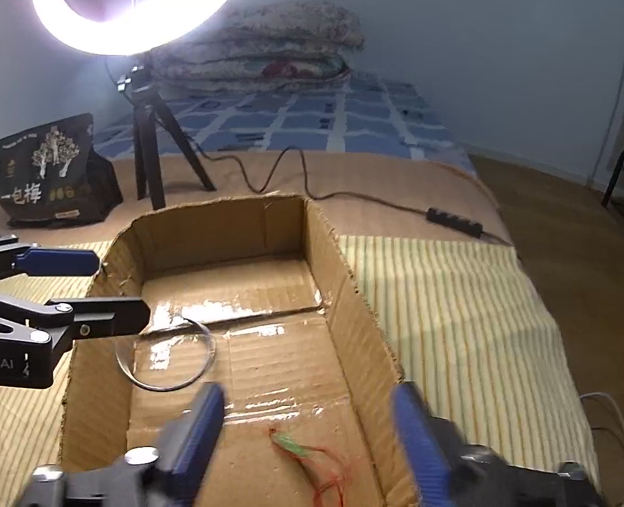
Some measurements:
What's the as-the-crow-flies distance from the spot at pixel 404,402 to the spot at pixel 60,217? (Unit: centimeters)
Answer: 49.4
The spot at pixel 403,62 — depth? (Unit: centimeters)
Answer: 133.7
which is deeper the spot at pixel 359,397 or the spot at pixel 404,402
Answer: spot at pixel 359,397
